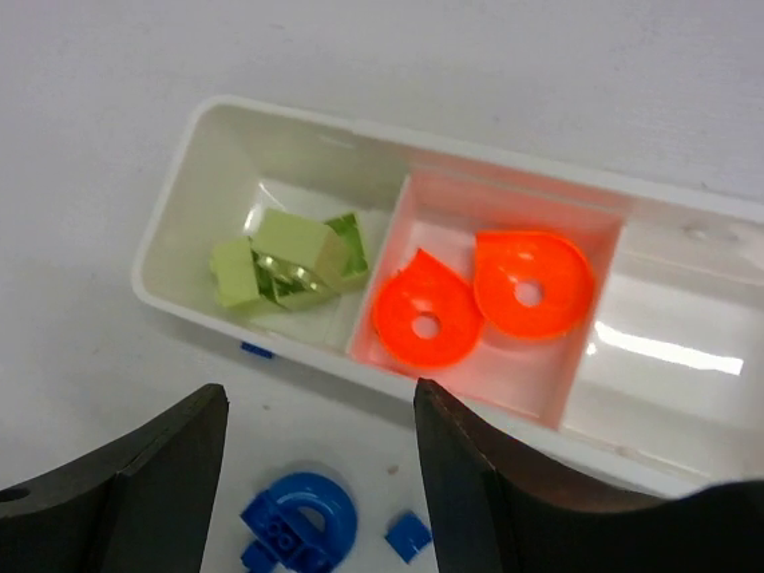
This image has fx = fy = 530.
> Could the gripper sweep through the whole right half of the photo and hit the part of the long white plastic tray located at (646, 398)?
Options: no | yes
yes
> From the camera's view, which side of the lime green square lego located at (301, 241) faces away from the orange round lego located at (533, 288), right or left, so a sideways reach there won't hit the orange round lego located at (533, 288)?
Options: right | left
left
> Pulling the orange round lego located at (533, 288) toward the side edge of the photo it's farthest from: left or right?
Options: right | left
left
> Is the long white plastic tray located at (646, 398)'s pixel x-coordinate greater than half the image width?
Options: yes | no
yes
